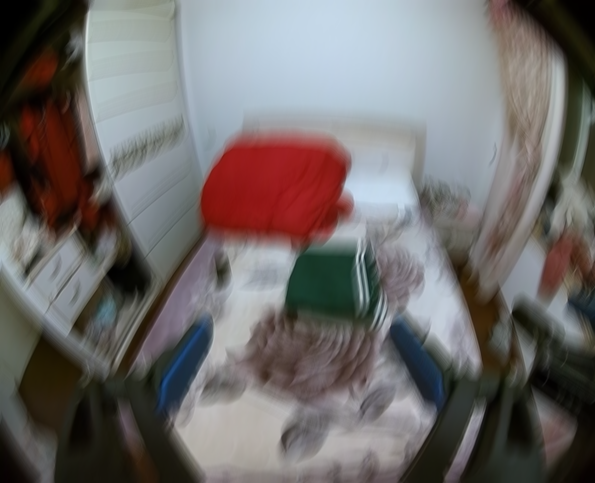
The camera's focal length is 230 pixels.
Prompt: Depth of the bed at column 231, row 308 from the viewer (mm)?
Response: The bed at column 231, row 308 sits about 842 mm away.

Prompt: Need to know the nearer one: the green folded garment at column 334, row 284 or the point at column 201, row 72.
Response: The green folded garment at column 334, row 284 sits closer.

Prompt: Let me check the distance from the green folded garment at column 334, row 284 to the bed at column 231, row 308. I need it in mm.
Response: approx 413 mm

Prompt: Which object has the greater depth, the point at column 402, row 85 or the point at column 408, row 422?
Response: Looks like the point at column 402, row 85.

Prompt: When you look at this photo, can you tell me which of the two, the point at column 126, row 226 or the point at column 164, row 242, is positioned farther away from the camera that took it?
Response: Looks like the point at column 164, row 242.

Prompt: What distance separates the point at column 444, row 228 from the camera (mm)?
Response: It's 1371 mm away.

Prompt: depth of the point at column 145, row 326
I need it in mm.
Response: The depth is 1230 mm.

